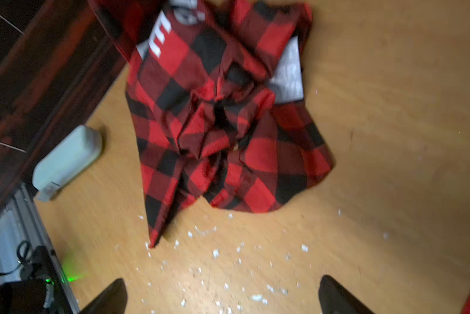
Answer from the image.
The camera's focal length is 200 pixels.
Question: Hey, is the hand aimed at the muted plaid shirt at x=229, y=148 to within about 10mm?
1. No
2. Yes
Answer: 1.

Question: I need to line up with the small label at x=286, y=85. How far sideways?
1. left: 100mm
2. right: 100mm
Answer: 2.

Question: Tell me how far into the scene the muted plaid shirt at x=229, y=148 sits, measured from the camera.
1. 196mm
2. 422mm
3. 287mm
4. 619mm
Answer: 3.

Question: What distance along the pointing axis separates the jaws from the small label at x=286, y=85?
1. 82mm
2. 243mm
3. 169mm
4. 117mm
Answer: 2.

